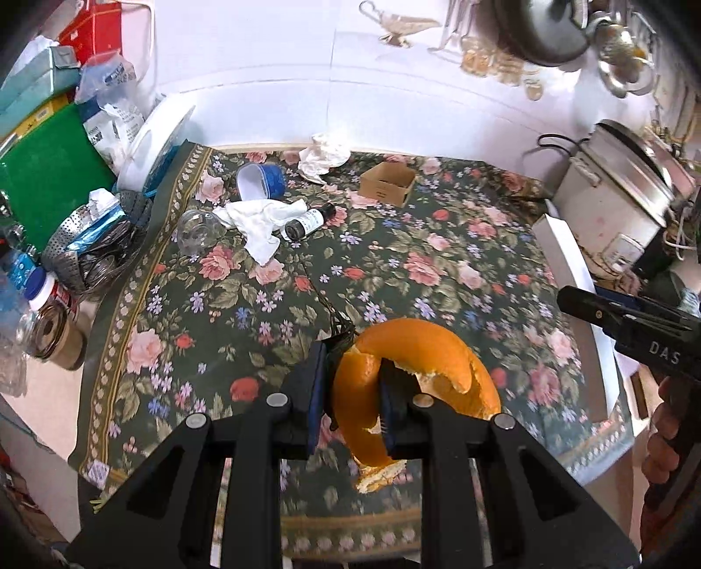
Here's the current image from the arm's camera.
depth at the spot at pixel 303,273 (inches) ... 12.2
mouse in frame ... No.
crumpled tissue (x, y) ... 322,158
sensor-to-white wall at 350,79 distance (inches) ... 13.6
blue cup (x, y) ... 260,179
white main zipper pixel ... Not in view.
